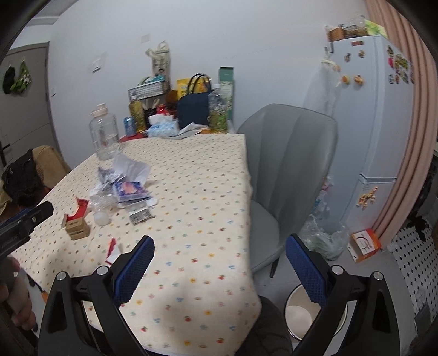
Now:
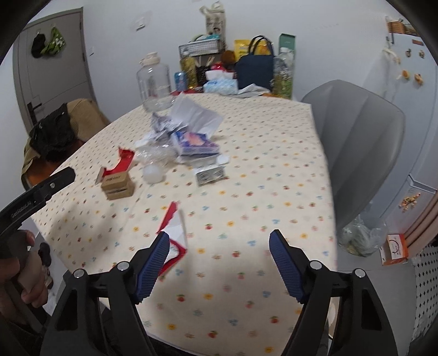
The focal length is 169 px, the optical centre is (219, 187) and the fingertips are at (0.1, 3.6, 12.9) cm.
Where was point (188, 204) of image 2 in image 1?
[126, 239]
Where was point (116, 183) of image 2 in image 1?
[76, 226]
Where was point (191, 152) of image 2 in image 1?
[126, 199]
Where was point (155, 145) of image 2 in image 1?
[102, 194]
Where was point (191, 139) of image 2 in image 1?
[126, 188]
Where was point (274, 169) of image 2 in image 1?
[193, 204]
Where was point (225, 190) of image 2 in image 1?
[152, 226]
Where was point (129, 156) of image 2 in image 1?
[84, 204]
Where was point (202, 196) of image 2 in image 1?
[135, 233]
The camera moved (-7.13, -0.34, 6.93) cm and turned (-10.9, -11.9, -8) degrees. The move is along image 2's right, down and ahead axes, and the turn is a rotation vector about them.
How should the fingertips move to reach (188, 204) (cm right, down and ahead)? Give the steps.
In image 1: (126, 239)
Lens distortion: too large to triangulate
Estimated depth ≈ 21.8 cm
Right of the camera = (x - centre x) × depth / focal length = (188 - 219) × 21.8 / 169 = -4.0 cm
Down from the camera = (y - centre y) × depth / focal length = (204 - 187) × 21.8 / 169 = 2.2 cm
Offset = (right, down, depth) - fingertips = (-4.0, 2.2, 21.8) - (0.1, 3.6, 12.9) = (-4.1, -1.4, 8.9) cm
Would closing now pinch that exact spot? no
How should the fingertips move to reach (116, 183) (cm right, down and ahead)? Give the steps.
In image 1: (76, 226)
Lens distortion: too large to triangulate
Estimated depth ≈ 21.4 cm
Right of the camera ≈ -15.0 cm
Down from the camera ≈ -0.7 cm
Offset = (right, down, depth) - fingertips = (-15.0, -0.7, 21.4) - (0.1, 3.6, 12.9) = (-15.1, -4.3, 8.5) cm
Would closing now pinch that exact spot? no
